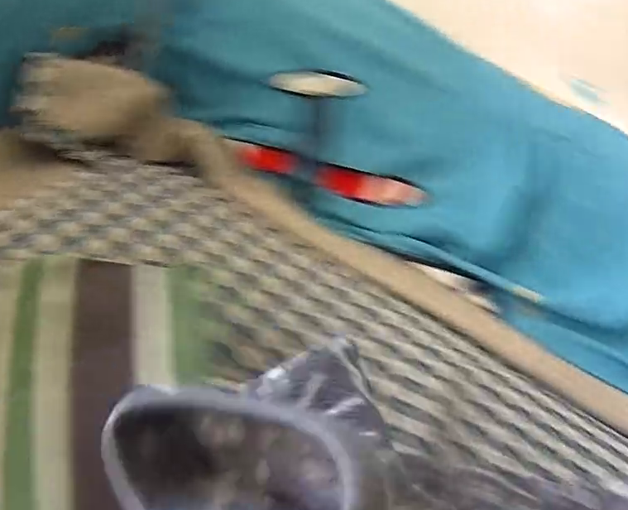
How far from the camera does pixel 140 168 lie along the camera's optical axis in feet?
1.51

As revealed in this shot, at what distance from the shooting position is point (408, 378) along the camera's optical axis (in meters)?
0.36

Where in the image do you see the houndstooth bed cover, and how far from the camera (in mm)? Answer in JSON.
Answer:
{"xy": [343, 292], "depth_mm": 415}

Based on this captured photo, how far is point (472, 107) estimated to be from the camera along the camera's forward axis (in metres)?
0.44

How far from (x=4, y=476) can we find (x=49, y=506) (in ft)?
0.07

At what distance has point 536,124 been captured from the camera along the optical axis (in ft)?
1.40

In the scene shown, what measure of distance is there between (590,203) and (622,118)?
0.374 ft

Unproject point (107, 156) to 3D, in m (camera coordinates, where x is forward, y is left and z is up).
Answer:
(0.459, 0.161, 0.081)

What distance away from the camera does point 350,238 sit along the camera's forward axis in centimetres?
45.4

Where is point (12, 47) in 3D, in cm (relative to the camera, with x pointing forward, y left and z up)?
(39.6, 22.3, 16.0)

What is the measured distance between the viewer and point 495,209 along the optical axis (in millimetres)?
427

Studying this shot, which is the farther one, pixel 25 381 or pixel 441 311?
pixel 441 311

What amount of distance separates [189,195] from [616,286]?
0.32 meters

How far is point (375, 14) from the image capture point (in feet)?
1.53

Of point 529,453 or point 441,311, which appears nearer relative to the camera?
point 529,453

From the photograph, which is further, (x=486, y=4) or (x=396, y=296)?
(x=486, y=4)

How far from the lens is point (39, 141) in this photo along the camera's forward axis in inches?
16.60

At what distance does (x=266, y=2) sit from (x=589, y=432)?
1.373ft
